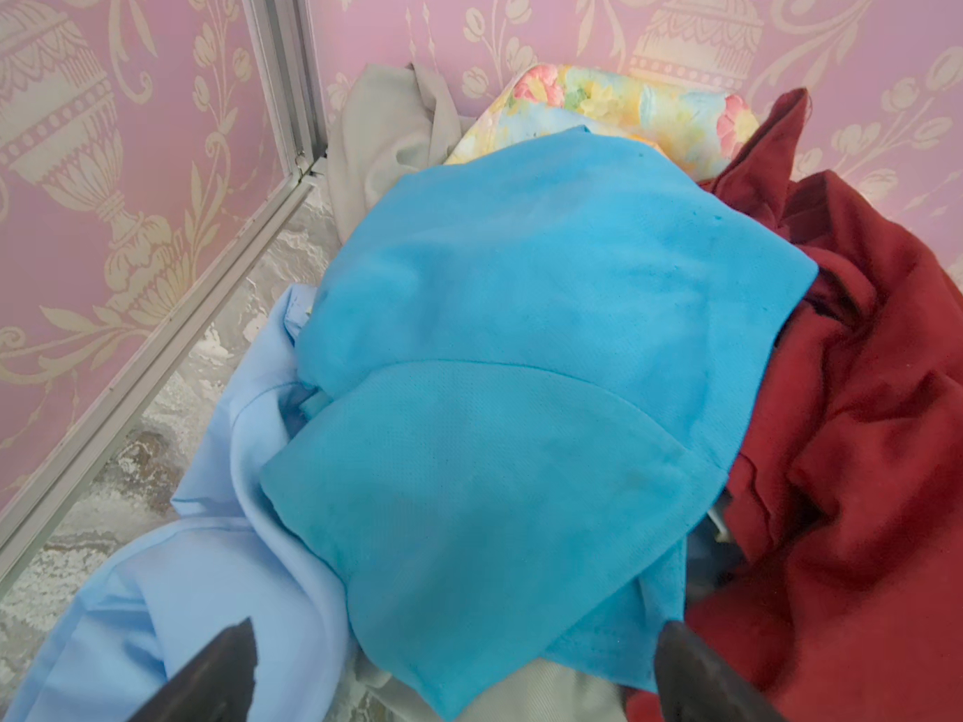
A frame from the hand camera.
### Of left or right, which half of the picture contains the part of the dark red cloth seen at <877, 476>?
right

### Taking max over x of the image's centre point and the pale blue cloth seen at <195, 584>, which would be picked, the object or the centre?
the centre

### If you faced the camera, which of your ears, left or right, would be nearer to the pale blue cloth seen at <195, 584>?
right

